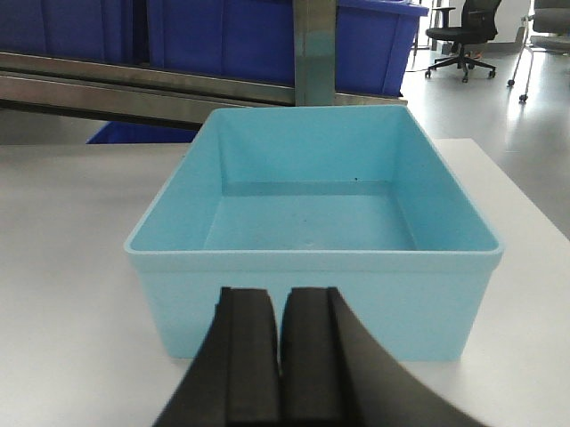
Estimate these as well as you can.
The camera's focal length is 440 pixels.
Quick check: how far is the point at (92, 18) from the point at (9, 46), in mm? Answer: 158 mm.
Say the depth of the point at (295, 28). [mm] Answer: 684 mm.
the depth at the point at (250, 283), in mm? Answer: 294 mm.
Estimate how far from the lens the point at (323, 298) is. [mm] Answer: 110 mm.
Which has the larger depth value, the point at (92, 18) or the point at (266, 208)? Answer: The point at (92, 18).
